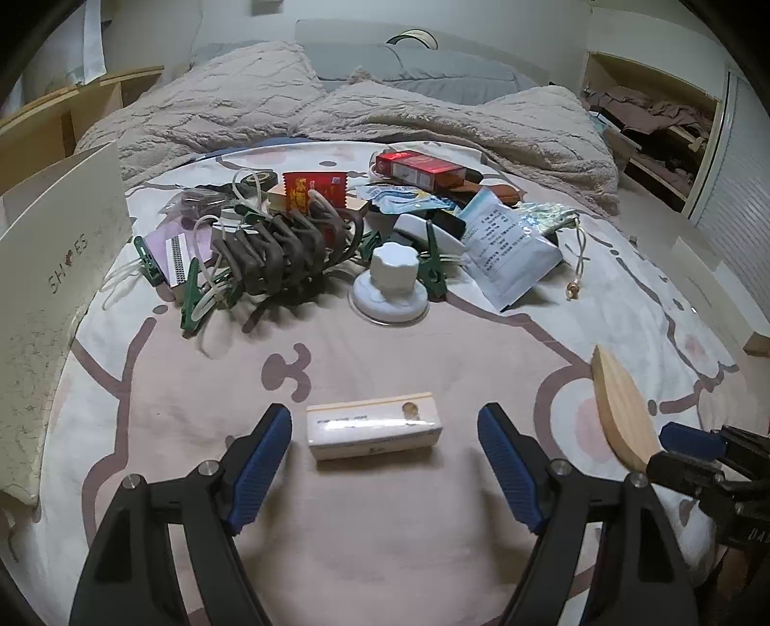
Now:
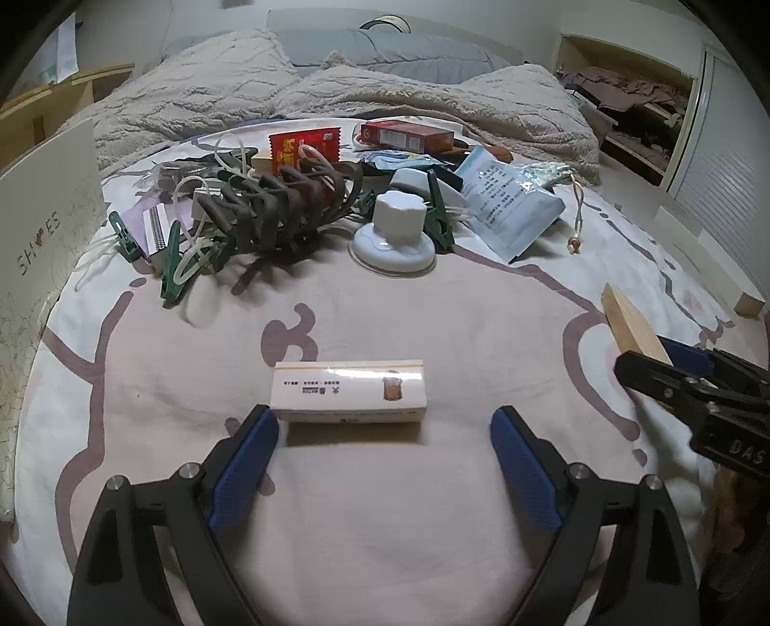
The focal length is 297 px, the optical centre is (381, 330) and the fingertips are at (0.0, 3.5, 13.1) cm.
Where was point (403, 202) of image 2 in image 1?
[397, 259]
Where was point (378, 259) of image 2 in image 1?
[371, 309]
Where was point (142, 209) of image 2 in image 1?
[165, 235]
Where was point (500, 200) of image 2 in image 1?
[498, 247]
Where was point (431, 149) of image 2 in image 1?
[441, 185]
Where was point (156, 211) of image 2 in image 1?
[177, 241]
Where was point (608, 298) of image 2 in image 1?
[596, 351]
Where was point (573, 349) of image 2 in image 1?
[546, 404]
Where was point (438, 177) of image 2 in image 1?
[437, 226]
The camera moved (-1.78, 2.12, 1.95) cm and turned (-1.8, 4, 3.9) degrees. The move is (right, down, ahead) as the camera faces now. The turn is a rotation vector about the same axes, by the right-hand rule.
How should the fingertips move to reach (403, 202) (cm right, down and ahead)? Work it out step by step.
Match in image 1: (397, 259)
Lens distortion: too large to triangulate
Estimated depth: about 15.2 cm
Right of the camera: about 1.2 cm
Down from the camera: about -7.0 cm
From the fingertips = (right, down, depth) - fingertips = (1.2, -7.0, 15.2) - (0.0, 3.5, 13.1) = (1.2, -10.5, 2.1) cm
Is that point where the fingertips would close? no
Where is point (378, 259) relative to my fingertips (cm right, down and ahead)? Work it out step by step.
Match in image 1: (371, 309)
Lens distortion: small
Without the rotation = (371, 309) rotated by (1.8, -4, -3.9) degrees = (348, 301)
Parallax in y = 301 - 259 = 42 px
Pixels from centre = 301 - 330 = -29 px
Depth = (focal length * move down - pixels from centre * move ahead) / parallax = (297 * 2.12 - (-29) * 1.95) / 42 = (629.64 - (-56.55)) / 42 = 686.19 / 42 = 16.3 cm
Right of the camera = (x - centre x) * depth / focal length = (378 - 381) * 16.3 / 297 = -0.2 cm
Down from the camera = (y - centre y) * depth / focal length = (259 - 330) * 16.3 / 297 = -3.9 cm
From the fingertips = (right, down, depth) - fingertips = (-0.2, -3.9, 16.3) - (0.0, 3.5, 13.1) = (-0.2, -7.4, 3.2) cm
Is that point where the fingertips would close? no
